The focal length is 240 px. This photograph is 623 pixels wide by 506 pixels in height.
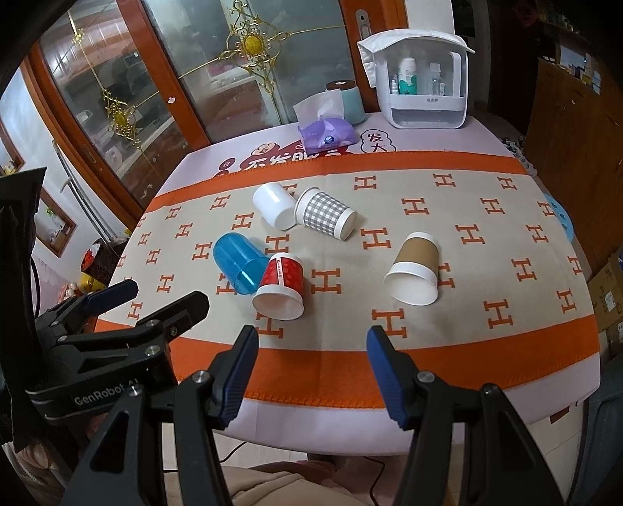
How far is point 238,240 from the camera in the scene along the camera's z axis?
1.207 feet

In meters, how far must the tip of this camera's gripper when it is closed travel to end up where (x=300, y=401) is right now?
0.194

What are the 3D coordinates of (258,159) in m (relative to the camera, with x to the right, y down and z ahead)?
(-0.151, -0.304, 0.607)

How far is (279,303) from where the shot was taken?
0.310m

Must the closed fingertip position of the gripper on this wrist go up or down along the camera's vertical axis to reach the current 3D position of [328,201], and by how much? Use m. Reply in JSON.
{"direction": "up", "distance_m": 0.140}

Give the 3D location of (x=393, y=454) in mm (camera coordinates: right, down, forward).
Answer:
(97, 223, 208)

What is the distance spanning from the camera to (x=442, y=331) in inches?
10.77

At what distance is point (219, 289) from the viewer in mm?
392

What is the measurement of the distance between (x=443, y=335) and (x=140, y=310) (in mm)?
561

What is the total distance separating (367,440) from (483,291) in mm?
260

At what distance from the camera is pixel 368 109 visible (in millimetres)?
651

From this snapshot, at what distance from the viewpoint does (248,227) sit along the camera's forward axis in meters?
0.456

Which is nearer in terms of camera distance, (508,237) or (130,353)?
(130,353)

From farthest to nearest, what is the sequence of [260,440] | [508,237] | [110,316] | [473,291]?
[110,316] > [508,237] > [473,291] > [260,440]

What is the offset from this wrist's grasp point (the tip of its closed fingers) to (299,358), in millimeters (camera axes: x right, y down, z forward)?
(-18, 84, 172)

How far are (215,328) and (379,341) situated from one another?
318 mm

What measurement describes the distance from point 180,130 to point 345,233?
0.816 meters

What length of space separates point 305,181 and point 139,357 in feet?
1.585

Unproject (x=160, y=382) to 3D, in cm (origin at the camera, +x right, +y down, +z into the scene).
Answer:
(-6.5, 4.9, 7.9)

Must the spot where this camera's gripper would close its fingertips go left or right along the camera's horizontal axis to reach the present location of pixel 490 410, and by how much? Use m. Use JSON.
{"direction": "right", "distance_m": 0.060}

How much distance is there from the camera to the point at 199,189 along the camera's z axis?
0.598 meters

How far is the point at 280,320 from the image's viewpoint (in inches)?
13.26

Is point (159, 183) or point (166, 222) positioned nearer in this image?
point (166, 222)

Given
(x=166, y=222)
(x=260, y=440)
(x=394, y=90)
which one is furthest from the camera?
(x=166, y=222)

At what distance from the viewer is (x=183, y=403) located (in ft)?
0.205

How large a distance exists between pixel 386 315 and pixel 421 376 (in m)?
0.238

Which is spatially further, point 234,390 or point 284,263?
point 284,263
